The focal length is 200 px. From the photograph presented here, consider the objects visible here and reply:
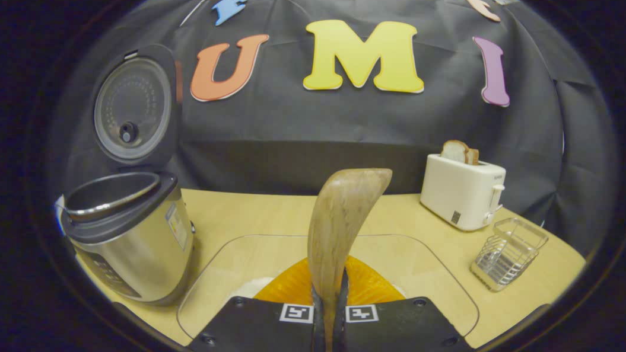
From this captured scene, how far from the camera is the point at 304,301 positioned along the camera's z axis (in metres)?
0.08

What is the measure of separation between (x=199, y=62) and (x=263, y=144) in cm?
53.4

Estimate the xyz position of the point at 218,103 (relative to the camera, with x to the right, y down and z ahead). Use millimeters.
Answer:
(-340, -297, 597)

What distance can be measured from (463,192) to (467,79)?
41.9 centimetres

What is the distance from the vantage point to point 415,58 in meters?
0.43

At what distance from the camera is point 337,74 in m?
0.51

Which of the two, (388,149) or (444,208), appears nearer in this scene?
(444,208)

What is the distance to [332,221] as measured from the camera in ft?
0.27

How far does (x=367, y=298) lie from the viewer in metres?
0.08

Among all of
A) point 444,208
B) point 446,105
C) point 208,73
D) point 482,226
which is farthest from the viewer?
point 208,73

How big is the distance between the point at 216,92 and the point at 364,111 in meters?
0.52

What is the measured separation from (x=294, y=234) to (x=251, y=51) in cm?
69.2

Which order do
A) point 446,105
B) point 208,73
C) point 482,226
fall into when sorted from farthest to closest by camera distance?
point 208,73 > point 446,105 > point 482,226

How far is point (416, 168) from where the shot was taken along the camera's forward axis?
53.3 cm

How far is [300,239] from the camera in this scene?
33.4cm

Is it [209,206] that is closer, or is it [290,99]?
[209,206]

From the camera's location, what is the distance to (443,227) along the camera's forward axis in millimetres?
352

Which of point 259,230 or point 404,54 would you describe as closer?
point 259,230

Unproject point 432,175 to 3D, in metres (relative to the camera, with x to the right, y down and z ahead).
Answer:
(0.320, -0.005, 0.453)

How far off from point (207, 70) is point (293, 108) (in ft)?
1.44

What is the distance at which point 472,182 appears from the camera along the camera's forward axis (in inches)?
12.09

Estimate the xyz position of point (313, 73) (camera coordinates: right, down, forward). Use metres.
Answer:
(-0.003, -0.357, 0.521)

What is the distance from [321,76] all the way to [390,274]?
582 mm
